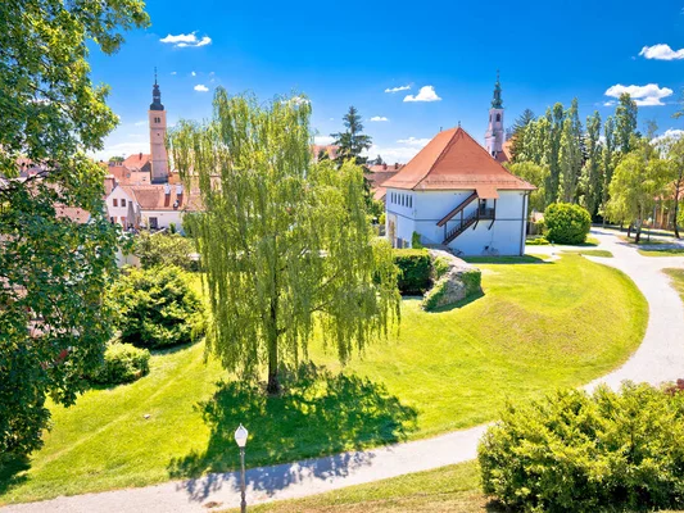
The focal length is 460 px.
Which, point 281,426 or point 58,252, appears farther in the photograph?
point 281,426

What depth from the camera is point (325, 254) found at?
14.2m

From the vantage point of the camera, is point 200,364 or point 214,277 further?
point 200,364

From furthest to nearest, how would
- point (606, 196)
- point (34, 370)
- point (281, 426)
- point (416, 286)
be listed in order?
point (606, 196)
point (416, 286)
point (281, 426)
point (34, 370)

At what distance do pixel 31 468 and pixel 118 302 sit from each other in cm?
702

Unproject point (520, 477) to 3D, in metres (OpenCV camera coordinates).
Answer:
(2.97, 3.68, 7.68)

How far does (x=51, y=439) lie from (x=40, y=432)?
6.70 m

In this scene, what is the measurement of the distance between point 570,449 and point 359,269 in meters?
7.99

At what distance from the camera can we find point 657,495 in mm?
7079

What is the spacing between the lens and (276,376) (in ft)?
49.3

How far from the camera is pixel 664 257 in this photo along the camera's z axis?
32.7 m

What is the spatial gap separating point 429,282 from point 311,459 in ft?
49.2

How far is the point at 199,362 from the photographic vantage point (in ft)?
57.0

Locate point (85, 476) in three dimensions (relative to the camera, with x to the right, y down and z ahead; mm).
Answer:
(-6155, 5277, 11021)

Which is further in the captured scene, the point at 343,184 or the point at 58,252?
the point at 343,184

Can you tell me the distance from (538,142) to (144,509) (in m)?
53.9

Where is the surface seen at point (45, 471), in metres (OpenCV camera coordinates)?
(-7.22, 5.24, 11.20)

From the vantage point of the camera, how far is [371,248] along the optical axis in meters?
14.3

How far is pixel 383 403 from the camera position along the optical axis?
14474mm

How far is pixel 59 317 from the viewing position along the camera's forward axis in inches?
247

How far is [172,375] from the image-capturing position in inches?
644

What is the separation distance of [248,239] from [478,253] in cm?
2348

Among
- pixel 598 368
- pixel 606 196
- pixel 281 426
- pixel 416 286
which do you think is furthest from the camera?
pixel 606 196
